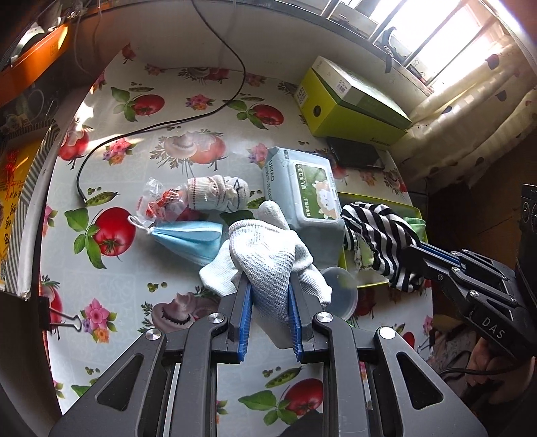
When the rolled sock is moved over to the white knit glove, does it end up farther from the camera or closer to it? -> closer
Do you think the rolled sock is too wide for the gripper fingers if they open to 20 millimeters? Reply YES or NO. -> YES
Hey, can you tell me whether the white knit glove is closer to the camera or farther from it than the blue face mask? -> closer
